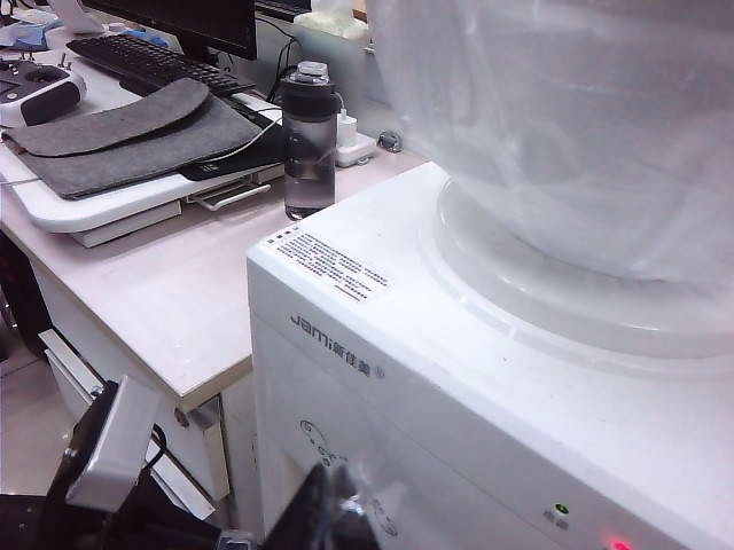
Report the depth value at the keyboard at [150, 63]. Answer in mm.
about 974 mm
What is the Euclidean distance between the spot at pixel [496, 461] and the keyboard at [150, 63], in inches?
about 39.4 in
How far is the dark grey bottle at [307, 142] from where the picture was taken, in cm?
about 66.3 cm
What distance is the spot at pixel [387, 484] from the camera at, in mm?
about 285 mm
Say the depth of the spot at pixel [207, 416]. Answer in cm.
about 51.2 cm
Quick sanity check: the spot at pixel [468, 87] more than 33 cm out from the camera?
no
